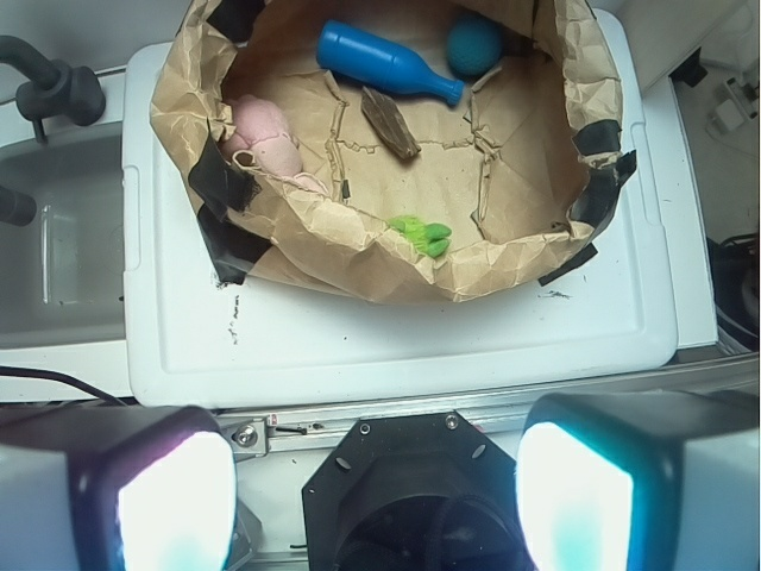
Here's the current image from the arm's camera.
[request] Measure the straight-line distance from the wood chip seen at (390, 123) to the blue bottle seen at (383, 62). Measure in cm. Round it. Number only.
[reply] 4
